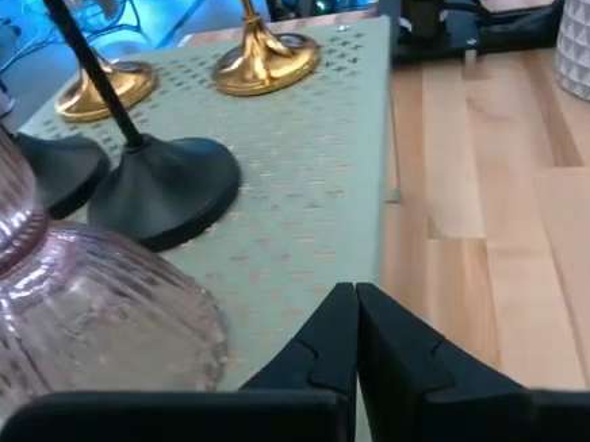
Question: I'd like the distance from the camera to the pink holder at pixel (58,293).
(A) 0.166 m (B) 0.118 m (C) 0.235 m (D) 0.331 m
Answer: (B) 0.118 m

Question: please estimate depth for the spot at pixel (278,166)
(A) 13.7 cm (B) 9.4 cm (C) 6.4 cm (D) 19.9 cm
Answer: (D) 19.9 cm

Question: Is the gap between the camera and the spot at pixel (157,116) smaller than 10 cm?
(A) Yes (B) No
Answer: (B) No

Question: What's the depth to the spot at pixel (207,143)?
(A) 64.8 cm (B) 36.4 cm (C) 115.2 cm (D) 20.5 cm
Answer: (D) 20.5 cm

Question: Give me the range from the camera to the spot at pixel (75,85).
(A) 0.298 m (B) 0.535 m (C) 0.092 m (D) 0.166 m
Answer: (A) 0.298 m

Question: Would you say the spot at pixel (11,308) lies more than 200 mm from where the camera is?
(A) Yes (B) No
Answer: (B) No

